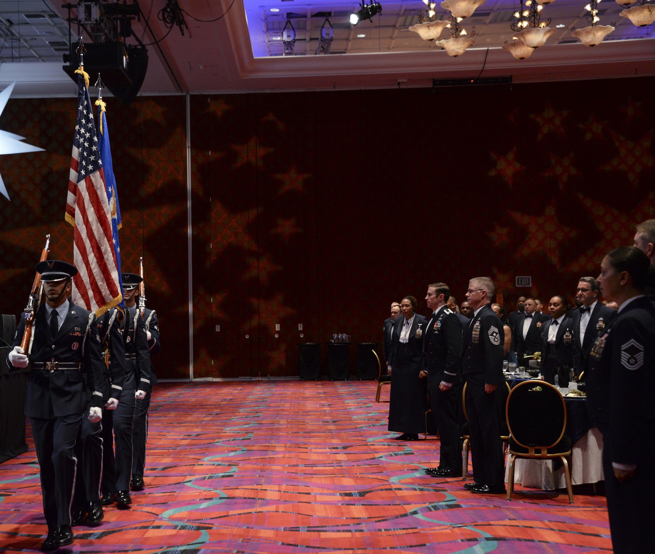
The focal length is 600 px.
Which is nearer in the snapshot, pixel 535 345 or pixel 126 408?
pixel 126 408

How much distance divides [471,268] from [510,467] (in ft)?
33.1

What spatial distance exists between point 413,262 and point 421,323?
24.3 ft

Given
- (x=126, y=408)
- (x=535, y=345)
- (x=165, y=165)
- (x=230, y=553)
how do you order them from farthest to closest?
(x=165, y=165), (x=535, y=345), (x=126, y=408), (x=230, y=553)

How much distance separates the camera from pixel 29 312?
3.90 metres

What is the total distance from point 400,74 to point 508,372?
29.7ft

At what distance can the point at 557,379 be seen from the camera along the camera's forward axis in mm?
5980

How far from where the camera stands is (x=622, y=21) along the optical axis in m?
12.9

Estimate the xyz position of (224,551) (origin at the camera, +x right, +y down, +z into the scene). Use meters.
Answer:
(-0.63, 1.68, 3.69)

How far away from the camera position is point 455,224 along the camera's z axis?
14.6m

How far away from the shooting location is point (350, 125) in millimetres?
14766

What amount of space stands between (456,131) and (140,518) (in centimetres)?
1244

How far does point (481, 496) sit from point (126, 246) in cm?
1155

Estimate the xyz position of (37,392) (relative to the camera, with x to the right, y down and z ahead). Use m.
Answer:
(-1.85, 0.74, 3.86)

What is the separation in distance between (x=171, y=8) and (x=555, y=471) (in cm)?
893

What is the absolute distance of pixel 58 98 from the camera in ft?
47.4

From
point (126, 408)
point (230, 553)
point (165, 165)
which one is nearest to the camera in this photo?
point (230, 553)

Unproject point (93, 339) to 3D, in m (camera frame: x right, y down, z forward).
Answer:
(-1.59, 0.43, 4.09)

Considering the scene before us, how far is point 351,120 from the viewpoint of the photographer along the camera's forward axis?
14773mm

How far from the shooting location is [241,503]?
15.4 ft

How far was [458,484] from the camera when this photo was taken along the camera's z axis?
526 cm

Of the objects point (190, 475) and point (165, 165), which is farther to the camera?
point (165, 165)
